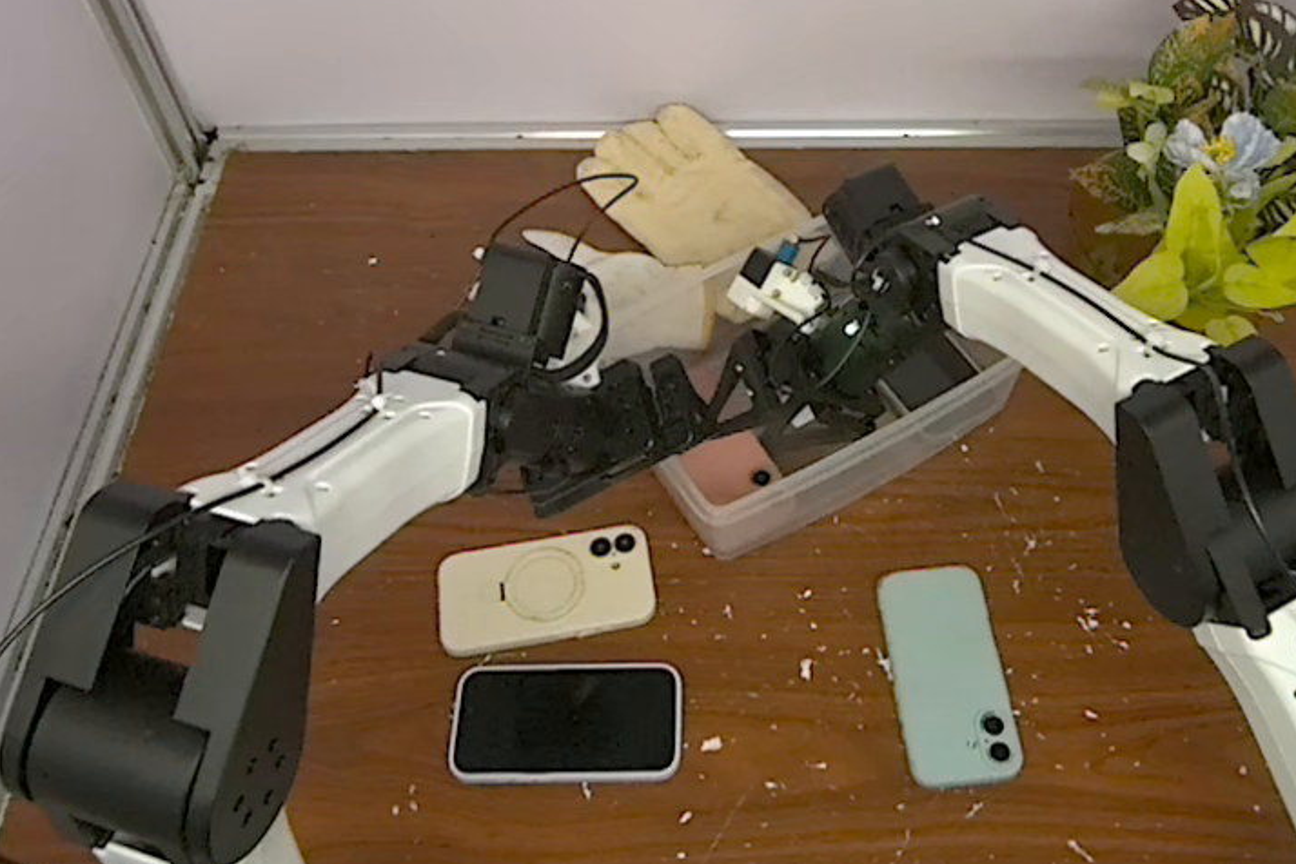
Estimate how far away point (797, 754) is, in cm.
87.5
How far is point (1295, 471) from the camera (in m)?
0.67
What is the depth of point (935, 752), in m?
0.86
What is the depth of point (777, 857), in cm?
83.5
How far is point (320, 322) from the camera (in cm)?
111.0
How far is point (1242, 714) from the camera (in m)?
0.70
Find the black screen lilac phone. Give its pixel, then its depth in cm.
(512, 725), 89.1 cm
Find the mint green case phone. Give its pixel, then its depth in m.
(953, 674), 0.904 m
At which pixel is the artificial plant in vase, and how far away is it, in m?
(1262, 153), 0.843 m
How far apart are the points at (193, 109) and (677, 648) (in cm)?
72.1
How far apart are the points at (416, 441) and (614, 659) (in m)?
0.37
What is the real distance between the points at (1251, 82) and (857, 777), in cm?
57.3
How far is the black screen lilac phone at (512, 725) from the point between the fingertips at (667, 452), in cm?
21.1
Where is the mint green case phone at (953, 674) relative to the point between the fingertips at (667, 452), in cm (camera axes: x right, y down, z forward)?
19.9, 14.6, -4.2
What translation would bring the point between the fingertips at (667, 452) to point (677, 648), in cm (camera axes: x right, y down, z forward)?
0.9, 13.4, -2.3
